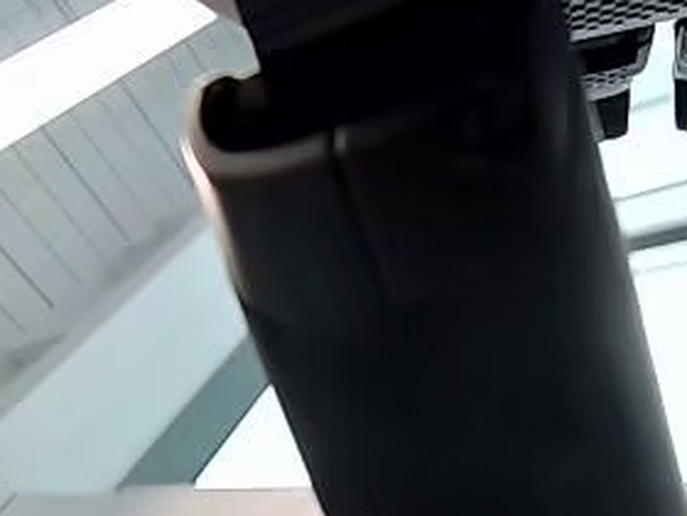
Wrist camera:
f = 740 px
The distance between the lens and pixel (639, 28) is 10.5cm.
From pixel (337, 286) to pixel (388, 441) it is 1.3cm.
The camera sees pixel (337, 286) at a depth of 5.4cm.
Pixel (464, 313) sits 5.2cm from the camera.
